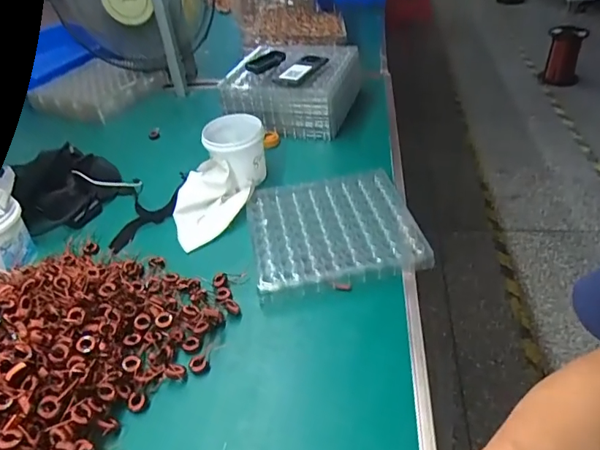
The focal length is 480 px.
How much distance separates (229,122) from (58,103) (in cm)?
66.4

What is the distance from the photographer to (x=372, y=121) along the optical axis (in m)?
1.16

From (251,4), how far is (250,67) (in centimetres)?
49.9

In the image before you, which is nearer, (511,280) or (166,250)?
(166,250)

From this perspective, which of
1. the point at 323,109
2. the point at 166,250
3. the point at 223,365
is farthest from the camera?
the point at 323,109

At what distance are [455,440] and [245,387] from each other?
2.783 ft

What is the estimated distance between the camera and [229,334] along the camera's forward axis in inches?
28.61

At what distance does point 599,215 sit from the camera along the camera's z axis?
1909 mm

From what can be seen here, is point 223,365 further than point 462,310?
No

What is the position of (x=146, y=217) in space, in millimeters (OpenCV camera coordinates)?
(-303, -15, 958)

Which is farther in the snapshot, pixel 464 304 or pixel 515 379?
pixel 464 304

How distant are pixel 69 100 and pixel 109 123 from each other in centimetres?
20.2

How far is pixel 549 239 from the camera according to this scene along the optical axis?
1822 mm

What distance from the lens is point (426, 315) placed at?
155.8 centimetres

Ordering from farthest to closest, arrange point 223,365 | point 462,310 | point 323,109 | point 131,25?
point 462,310 → point 131,25 → point 323,109 → point 223,365

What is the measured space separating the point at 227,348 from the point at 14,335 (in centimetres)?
27.7

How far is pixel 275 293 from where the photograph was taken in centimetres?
75.7

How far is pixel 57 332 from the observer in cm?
66.1

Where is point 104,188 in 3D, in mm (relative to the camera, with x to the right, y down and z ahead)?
(-405, -75, 1007)

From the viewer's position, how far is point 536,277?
166.6cm

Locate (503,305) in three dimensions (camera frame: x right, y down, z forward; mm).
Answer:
(671, 266, 1588)

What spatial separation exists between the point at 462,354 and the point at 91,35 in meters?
1.41

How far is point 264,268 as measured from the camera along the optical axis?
2.613ft
